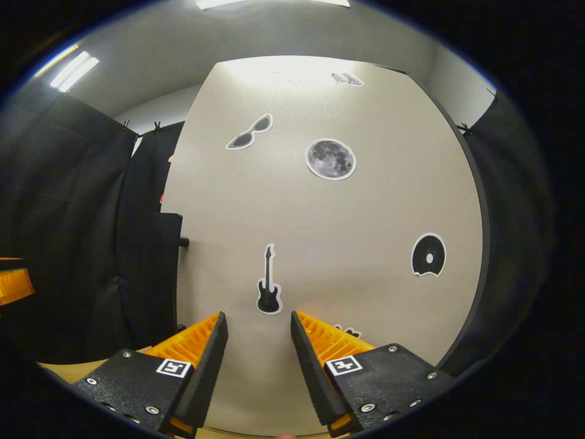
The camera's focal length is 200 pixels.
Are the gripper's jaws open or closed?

Open

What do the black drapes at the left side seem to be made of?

They seem to be made of black fabric.

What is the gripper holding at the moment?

The gripper isn't holding anything.

depth from camera for the spot at [351, 231]
(in millimeters)

Roughly 133 millimeters.

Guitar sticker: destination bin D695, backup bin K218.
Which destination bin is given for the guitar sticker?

The destination bin for the guitar sticker is D695.

